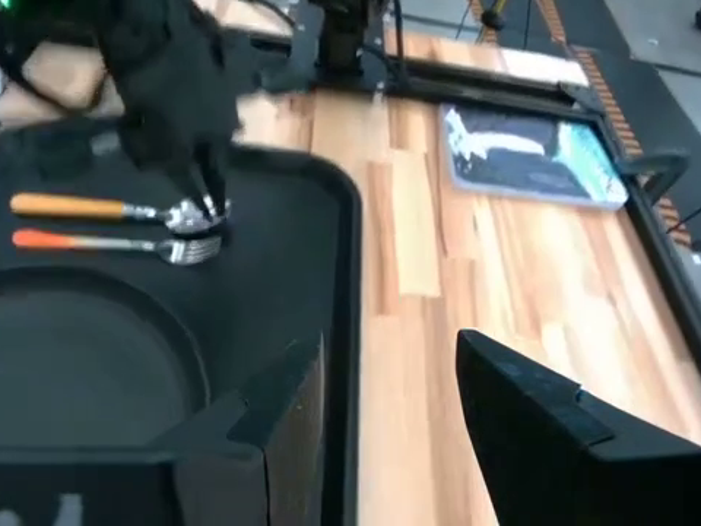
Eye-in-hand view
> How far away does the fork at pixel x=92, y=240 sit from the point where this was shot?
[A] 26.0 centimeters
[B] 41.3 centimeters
B
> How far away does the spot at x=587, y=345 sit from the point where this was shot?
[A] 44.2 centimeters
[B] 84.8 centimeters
A
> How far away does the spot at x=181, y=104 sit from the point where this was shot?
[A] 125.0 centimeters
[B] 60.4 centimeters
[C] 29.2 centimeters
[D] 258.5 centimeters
C
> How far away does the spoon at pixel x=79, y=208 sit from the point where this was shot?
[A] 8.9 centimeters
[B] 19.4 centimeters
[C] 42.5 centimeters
C
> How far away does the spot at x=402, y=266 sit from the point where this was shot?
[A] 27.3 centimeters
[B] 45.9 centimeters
B
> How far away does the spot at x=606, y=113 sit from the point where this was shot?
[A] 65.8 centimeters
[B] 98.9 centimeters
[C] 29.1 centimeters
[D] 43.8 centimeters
A
